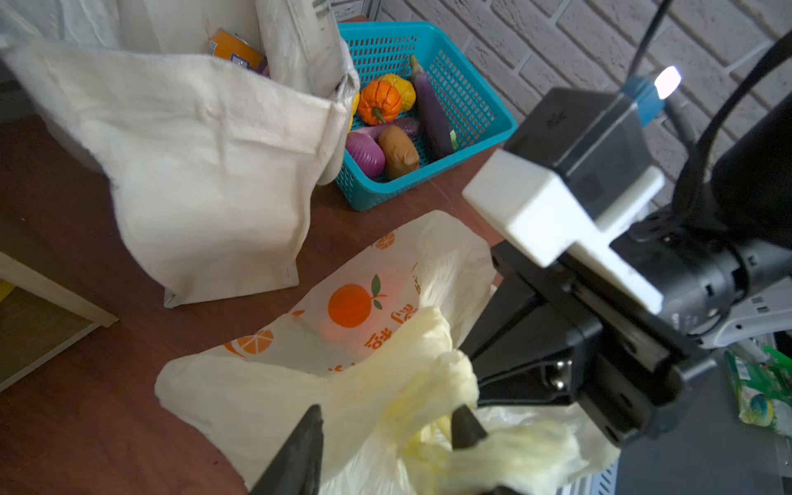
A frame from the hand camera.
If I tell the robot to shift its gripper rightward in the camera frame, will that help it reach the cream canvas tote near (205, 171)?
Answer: no
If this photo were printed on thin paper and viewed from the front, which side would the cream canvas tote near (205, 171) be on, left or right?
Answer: left
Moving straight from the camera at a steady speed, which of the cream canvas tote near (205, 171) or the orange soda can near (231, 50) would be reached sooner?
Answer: the cream canvas tote
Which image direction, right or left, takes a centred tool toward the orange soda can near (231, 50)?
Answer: left
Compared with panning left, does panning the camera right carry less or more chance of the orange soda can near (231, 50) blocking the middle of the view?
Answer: less
